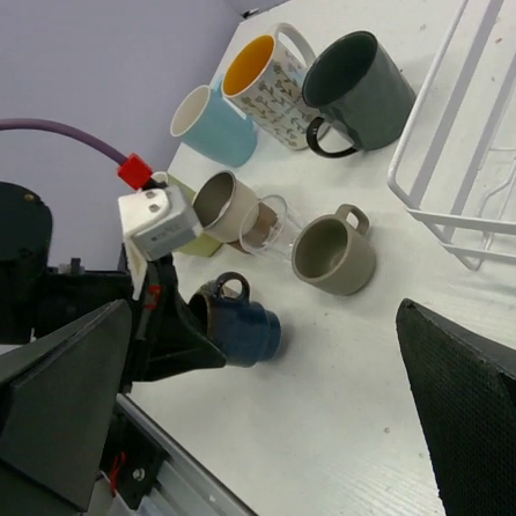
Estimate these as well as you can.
the cup near (333, 272) measured width:
73 millimetres
the cup near (333, 272) depth value:
386 millimetres
the navy mug near (241, 327) to the cup near (333, 272) dist:
96 millimetres
